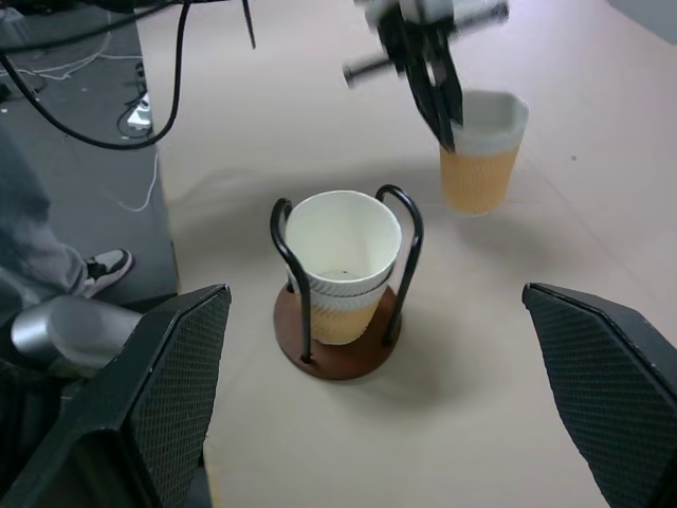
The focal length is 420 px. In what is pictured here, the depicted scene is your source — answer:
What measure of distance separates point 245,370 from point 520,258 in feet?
0.870

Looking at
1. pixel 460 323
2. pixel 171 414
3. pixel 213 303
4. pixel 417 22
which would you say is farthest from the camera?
pixel 460 323

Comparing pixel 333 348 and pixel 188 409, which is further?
pixel 333 348

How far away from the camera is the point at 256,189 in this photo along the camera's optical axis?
430mm

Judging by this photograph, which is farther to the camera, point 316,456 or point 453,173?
point 453,173

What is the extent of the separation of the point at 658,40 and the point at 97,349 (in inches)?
35.52

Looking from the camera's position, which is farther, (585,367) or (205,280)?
(205,280)

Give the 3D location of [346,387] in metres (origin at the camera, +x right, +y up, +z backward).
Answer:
(0.010, -0.100, -0.311)

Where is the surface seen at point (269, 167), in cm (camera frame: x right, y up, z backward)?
(-6.9, 9.3, -45.0)

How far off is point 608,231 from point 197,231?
405 mm

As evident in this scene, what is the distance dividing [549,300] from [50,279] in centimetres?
111.7

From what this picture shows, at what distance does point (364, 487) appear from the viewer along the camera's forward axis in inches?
10.77

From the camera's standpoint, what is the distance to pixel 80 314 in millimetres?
409

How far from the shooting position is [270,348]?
0.327 metres

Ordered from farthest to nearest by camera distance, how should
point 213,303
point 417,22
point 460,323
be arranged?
1. point 460,323
2. point 417,22
3. point 213,303

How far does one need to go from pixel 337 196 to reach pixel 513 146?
0.166m

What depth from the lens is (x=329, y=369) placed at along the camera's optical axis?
0.313 m

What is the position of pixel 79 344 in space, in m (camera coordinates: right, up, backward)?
(-0.242, -0.087, -0.395)

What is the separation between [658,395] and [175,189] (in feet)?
1.412

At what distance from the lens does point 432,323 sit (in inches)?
13.55

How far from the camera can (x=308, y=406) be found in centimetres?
30.2

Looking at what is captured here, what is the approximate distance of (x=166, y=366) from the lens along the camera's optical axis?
67 mm

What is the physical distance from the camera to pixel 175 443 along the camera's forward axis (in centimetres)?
6.9
